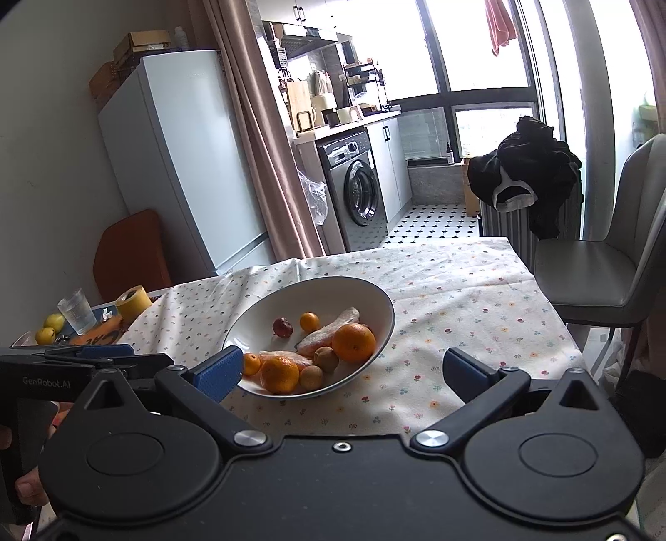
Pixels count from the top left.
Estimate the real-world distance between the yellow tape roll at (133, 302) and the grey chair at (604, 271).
about 131 centimetres
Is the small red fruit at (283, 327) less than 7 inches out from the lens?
no
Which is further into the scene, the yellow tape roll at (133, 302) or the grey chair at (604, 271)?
the grey chair
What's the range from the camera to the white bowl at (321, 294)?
about 43 centimetres
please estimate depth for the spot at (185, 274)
about 118 centimetres
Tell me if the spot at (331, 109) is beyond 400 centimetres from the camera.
no
